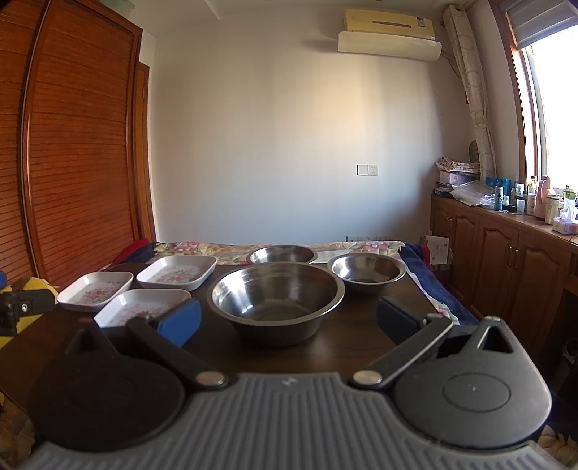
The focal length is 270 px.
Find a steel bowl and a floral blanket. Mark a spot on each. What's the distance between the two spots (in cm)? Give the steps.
Steel bowl: at (275, 304), depth ≈ 39.6 cm
Floral blanket: at (225, 253), depth ≈ 148.2 cm
Offset across the image ≈ 34.9 cm
Depth offset = 148.2 − 39.6 = 108.6 cm
Straight-line distance = √(offset across the image² + depth offset²) = √(34.9² + 108.6²) = 114.1 cm
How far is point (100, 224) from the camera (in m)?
1.039
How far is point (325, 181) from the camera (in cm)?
216.0
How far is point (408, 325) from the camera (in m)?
0.092
